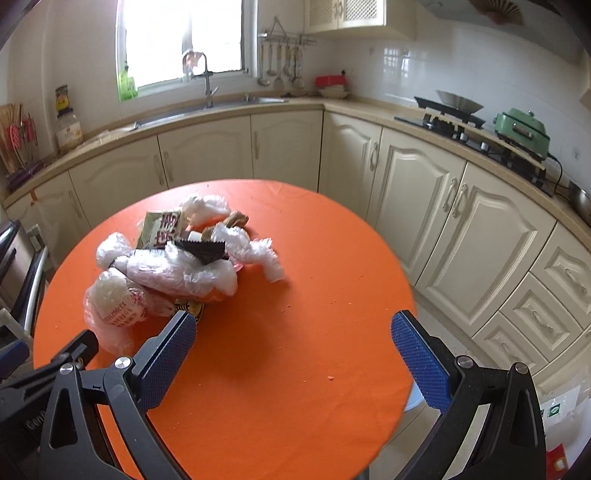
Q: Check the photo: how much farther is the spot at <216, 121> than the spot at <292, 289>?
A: Around 629 mm, I think.
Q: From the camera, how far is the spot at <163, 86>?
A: I'd say 1055 mm.
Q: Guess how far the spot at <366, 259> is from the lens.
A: That's 306 mm.
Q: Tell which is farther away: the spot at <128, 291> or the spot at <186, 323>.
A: Farther: the spot at <128, 291>
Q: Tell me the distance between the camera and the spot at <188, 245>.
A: 221 mm, roughly.
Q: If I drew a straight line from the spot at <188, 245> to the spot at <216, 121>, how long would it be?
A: Straight line: 882 mm.
